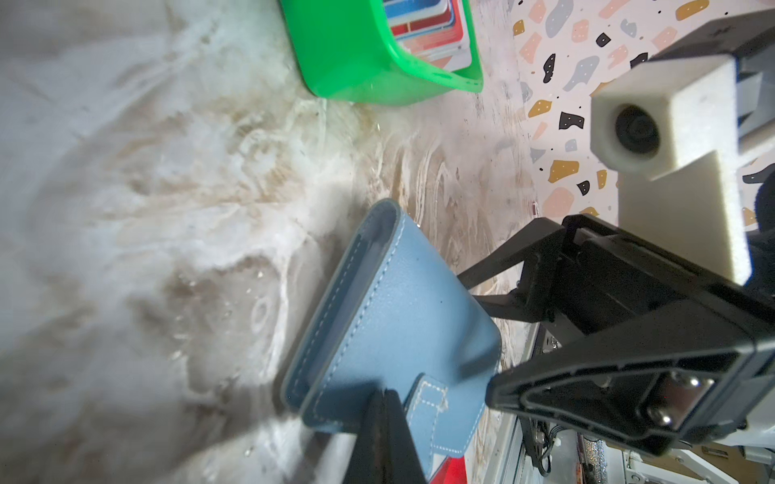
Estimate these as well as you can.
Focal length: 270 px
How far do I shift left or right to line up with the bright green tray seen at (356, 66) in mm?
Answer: Approximately 8 millimetres left.
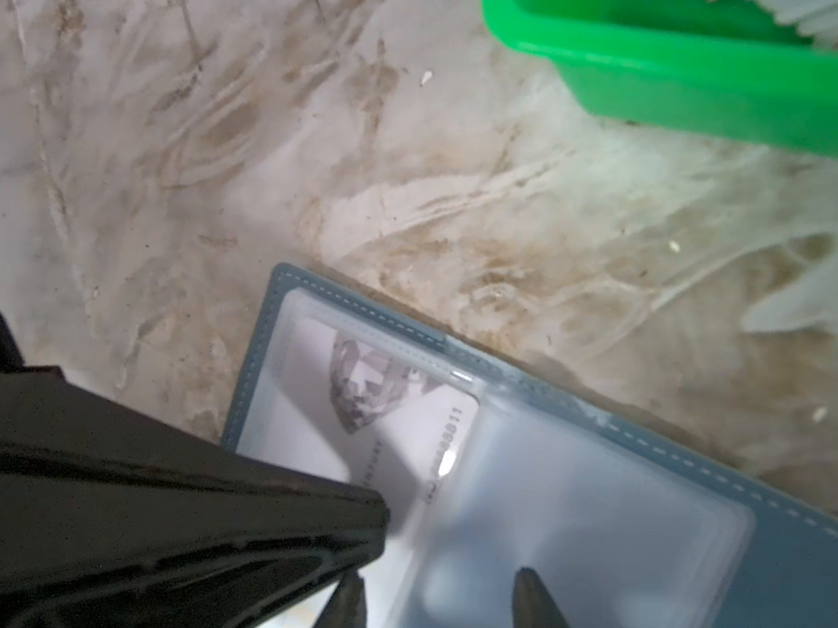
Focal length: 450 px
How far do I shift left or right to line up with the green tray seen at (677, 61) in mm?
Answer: Approximately 32 millimetres right.
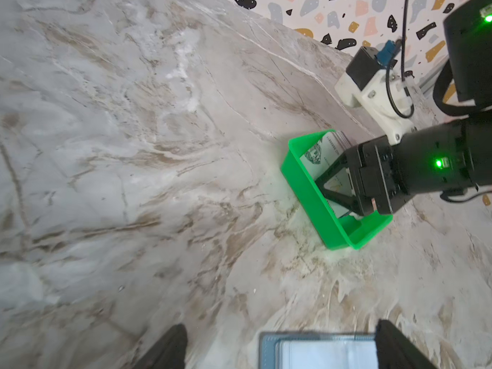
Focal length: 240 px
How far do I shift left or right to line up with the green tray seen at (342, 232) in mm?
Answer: Approximately 63 millimetres right.
